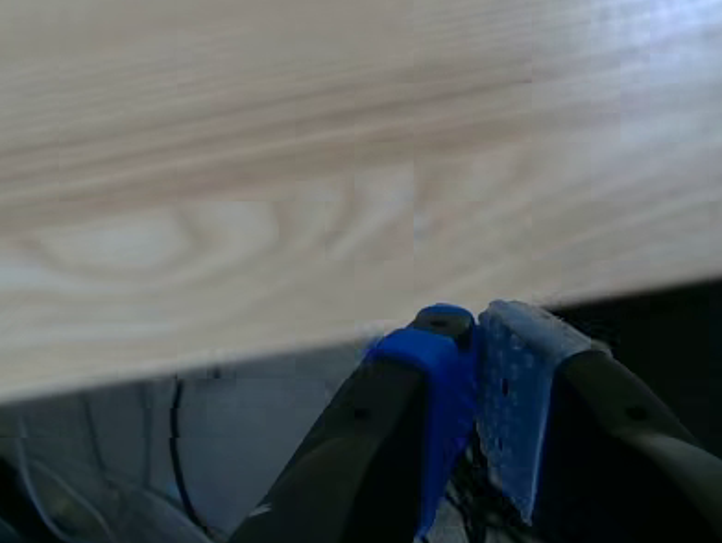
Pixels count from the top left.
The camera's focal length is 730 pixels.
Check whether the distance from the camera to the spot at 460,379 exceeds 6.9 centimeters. yes
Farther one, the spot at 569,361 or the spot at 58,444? The spot at 58,444, by depth.
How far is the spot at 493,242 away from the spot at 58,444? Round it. Close to 91 centimeters.
